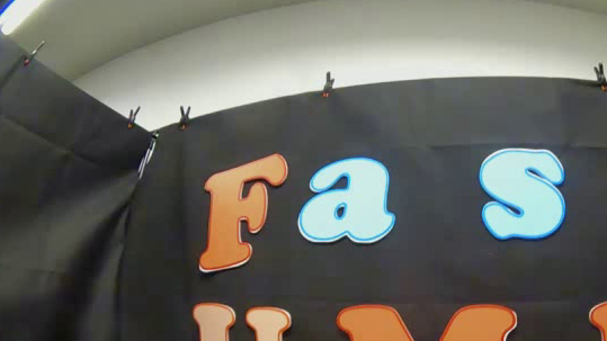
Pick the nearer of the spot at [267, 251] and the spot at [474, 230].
Going with the spot at [474, 230].
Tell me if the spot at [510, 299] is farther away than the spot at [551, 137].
Nope
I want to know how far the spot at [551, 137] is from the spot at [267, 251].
roughly 76.3cm
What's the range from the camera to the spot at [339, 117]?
The camera is 101.9cm from the spot at [339, 117].
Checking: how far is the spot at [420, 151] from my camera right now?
85.6cm, roughly.
